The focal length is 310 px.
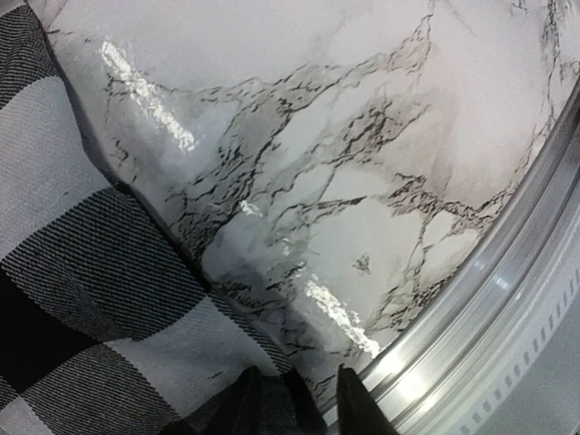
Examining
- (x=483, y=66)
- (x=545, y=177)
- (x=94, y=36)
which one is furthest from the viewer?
(x=545, y=177)

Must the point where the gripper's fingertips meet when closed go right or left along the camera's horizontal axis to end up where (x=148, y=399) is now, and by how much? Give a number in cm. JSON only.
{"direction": "left", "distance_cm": 4.6}

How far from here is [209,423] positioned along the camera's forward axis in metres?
0.061

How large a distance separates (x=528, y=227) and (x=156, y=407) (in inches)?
7.15

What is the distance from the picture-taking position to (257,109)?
8.4 cm

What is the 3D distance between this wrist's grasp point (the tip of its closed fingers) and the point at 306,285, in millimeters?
34

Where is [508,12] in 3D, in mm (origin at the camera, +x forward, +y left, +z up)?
(106, -111, 110)

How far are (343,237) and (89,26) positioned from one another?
107 millimetres

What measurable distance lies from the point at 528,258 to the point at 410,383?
0.304ft

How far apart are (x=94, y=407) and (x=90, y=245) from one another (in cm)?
5.0

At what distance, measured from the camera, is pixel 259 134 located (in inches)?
3.37

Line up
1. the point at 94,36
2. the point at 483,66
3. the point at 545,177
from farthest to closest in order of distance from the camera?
1. the point at 545,177
2. the point at 483,66
3. the point at 94,36

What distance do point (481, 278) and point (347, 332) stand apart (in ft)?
0.233

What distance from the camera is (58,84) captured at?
0.197 ft

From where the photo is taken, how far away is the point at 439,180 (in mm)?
104

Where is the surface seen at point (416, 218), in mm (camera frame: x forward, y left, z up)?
(104, -43, 2)

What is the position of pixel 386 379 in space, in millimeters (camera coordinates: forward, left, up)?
(115, -39, -66)

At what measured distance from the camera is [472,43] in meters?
0.101

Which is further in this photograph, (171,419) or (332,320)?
(332,320)

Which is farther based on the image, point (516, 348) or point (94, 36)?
point (516, 348)

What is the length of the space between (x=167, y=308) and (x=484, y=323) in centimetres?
14.2

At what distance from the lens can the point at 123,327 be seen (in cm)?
7.1

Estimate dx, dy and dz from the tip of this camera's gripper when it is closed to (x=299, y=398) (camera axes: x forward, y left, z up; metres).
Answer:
(0.004, 0.000, -0.009)

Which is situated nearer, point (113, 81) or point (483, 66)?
point (113, 81)

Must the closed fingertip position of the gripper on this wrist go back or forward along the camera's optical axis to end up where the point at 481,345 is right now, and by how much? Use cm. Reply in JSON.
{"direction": "forward", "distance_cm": 3.7}

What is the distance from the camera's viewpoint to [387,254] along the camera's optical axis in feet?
0.337

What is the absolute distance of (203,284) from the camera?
3.26 inches
